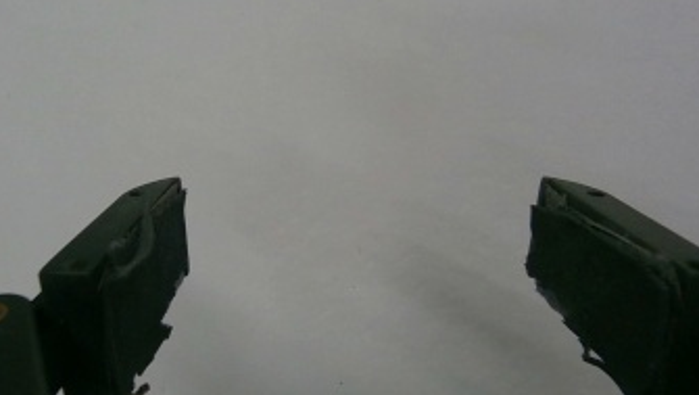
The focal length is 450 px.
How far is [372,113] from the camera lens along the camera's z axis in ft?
0.548

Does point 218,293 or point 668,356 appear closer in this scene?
point 668,356

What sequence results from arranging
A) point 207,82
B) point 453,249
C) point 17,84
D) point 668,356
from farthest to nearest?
point 17,84 → point 207,82 → point 453,249 → point 668,356

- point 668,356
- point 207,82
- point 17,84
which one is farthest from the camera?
point 17,84

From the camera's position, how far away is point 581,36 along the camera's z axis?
0.536ft

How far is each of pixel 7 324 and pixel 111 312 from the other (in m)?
0.013

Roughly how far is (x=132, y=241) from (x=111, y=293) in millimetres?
11

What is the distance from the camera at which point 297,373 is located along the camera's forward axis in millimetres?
138

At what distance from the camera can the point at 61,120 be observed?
198mm

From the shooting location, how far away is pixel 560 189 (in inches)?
3.61

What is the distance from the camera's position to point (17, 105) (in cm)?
20.7

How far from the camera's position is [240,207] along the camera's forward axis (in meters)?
0.163

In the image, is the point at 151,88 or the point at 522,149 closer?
the point at 522,149

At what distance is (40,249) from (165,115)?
7.3 cm

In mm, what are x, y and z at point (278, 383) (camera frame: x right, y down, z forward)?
(-22, 56, 138)

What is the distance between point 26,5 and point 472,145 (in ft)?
0.831

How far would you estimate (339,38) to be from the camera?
0.184 metres

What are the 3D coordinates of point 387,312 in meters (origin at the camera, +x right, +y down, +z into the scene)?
(0.011, 0.035, 0.140)

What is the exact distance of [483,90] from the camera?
0.532 ft

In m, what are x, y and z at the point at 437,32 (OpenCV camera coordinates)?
(0.034, -0.064, 0.176)

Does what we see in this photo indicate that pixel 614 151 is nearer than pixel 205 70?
Yes
